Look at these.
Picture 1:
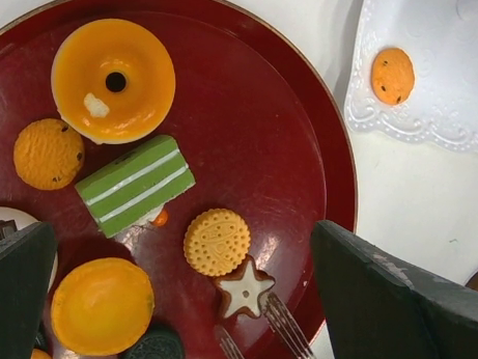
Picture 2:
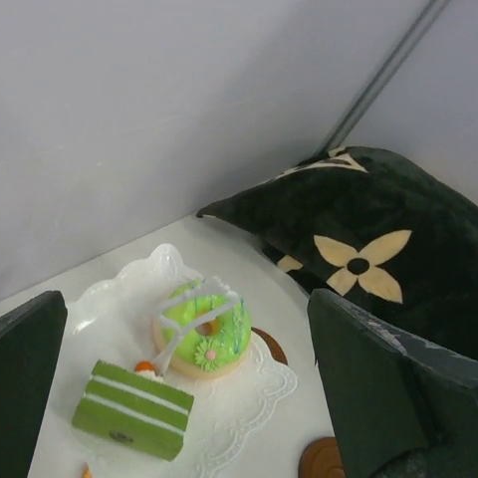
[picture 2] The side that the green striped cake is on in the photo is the left.
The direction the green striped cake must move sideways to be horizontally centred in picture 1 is right.
